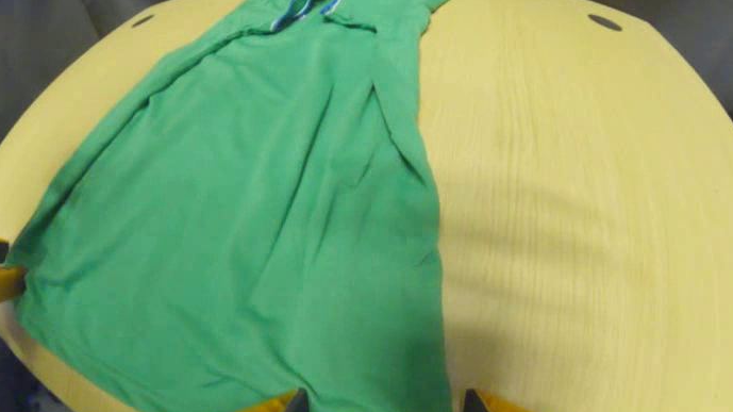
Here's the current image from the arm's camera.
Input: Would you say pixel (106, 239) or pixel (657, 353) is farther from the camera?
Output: Pixel (106, 239).
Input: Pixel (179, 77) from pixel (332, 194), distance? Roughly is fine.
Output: 9 in.
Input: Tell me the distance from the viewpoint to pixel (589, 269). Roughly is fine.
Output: 6 in.
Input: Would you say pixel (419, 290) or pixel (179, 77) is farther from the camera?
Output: Pixel (179, 77).
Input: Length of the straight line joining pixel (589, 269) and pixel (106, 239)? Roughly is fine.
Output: 12 in.
